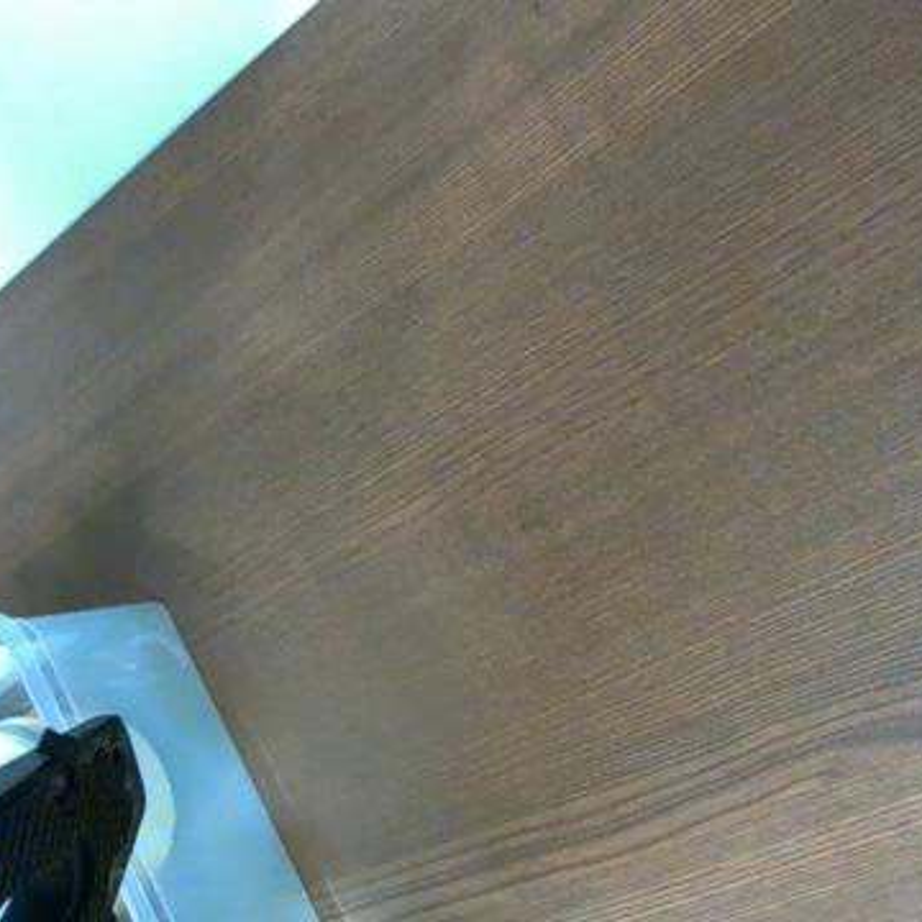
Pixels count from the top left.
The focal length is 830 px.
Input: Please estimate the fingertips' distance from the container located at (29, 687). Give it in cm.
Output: 34.0 cm.
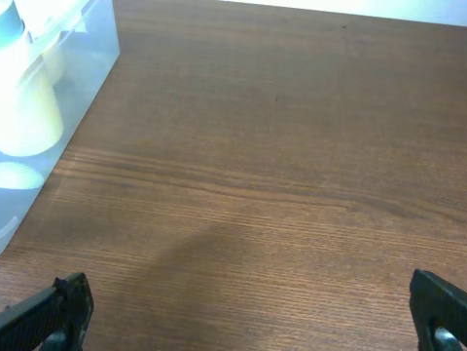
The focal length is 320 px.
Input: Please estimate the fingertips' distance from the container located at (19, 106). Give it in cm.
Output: 22.0 cm.
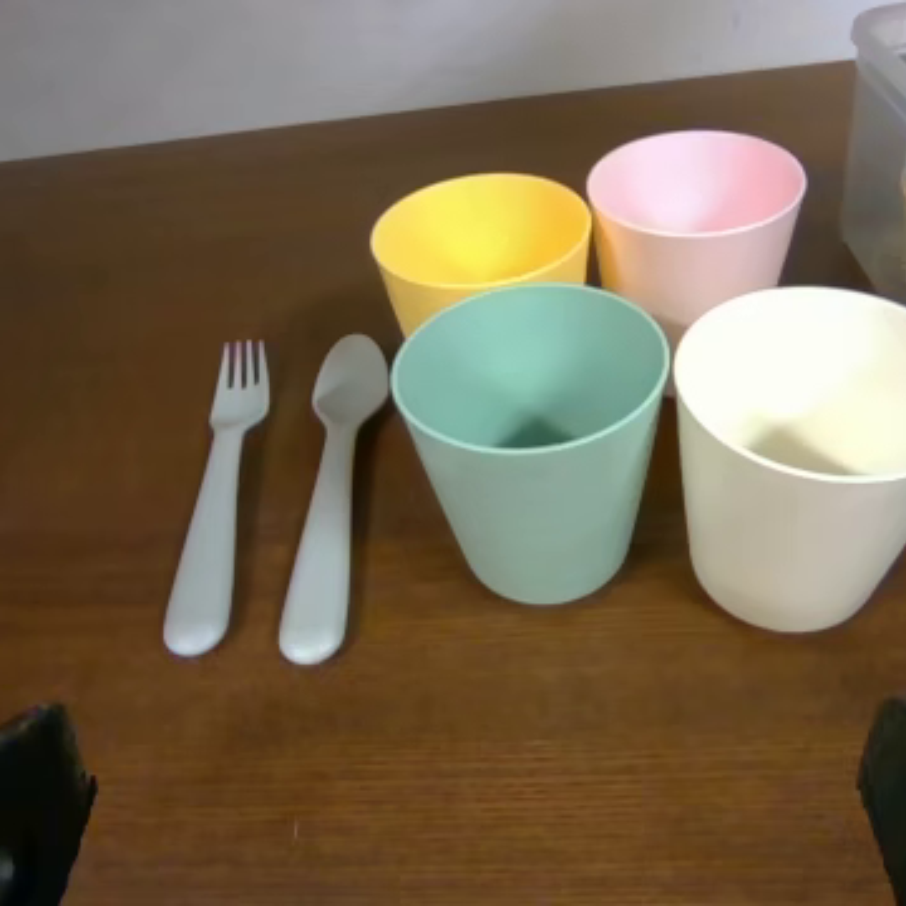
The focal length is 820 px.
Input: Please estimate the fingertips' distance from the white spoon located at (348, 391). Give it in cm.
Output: 27.1 cm.
